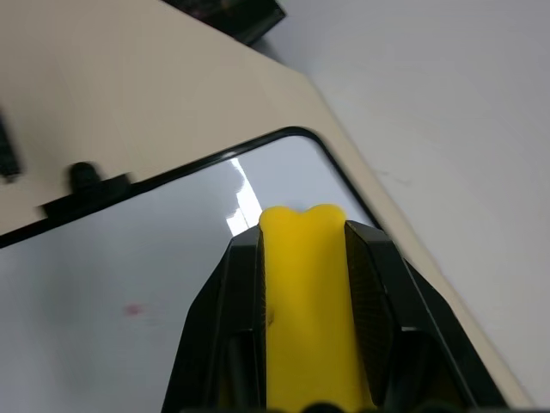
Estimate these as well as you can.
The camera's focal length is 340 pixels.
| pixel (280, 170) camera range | 135 millimeters |
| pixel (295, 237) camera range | 98 millimeters |
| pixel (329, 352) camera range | 80 millimeters |
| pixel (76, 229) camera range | 118 millimeters |
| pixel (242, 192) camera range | 130 millimeters |
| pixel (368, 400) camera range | 73 millimeters |
